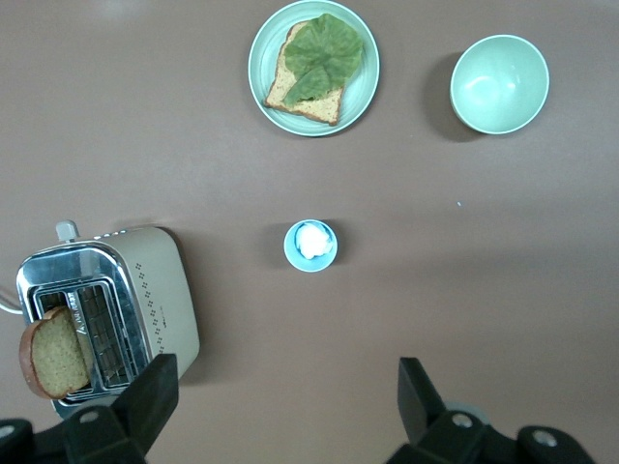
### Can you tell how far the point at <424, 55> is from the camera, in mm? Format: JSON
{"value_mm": 575}

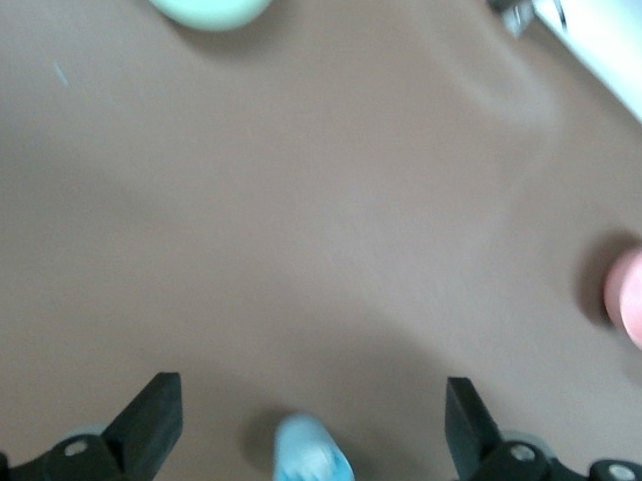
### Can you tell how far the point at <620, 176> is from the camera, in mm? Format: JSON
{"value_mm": 567}

